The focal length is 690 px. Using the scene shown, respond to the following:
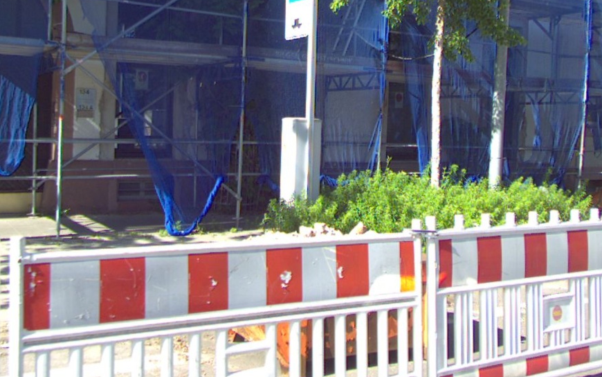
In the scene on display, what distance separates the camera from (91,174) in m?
10.1

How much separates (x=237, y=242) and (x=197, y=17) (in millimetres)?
3952

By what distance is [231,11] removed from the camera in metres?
9.91

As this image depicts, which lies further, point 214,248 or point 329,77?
point 329,77

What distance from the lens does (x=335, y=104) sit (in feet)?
41.3

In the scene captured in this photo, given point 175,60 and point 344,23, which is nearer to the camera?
point 175,60

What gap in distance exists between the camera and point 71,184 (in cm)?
990

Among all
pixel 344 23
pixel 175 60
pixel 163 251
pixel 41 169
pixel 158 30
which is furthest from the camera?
pixel 344 23

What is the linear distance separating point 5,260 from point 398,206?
4426mm

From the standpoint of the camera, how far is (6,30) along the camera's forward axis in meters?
9.41

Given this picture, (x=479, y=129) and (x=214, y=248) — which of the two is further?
(x=479, y=129)

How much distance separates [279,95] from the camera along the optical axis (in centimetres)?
1147

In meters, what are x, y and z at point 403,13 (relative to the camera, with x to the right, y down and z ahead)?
(1.81, -3.00, 12.39)

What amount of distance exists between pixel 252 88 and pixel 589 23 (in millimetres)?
9284

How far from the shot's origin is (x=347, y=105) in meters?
12.8

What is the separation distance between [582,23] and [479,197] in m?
10.1

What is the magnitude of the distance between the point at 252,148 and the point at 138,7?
3.26 m

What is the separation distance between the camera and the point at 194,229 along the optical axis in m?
9.22

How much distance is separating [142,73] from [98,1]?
2.05 m

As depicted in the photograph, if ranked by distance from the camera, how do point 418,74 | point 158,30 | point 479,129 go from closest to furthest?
point 158,30 → point 418,74 → point 479,129

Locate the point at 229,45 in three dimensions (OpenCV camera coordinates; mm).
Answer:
(-1001, -1913, 9428)

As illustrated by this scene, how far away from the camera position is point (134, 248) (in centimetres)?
798

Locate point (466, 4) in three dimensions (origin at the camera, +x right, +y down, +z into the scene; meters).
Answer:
(2.23, -2.41, 9.54)
